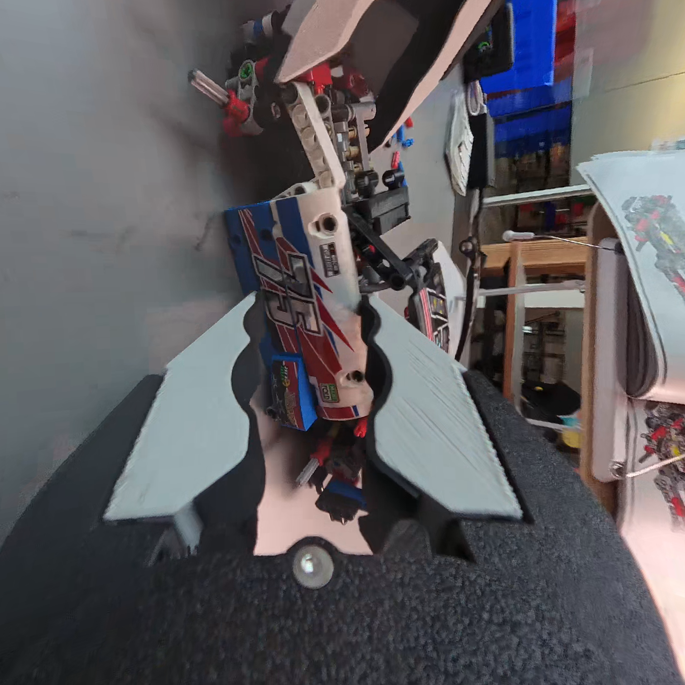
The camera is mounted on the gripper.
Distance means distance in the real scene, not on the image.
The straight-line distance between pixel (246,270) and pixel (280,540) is 0.138 meters.
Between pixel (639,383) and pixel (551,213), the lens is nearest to pixel (639,383).
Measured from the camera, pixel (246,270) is 0.148 meters away.
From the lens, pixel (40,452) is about 0.092 meters away.
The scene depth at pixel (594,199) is 4.115 meters.
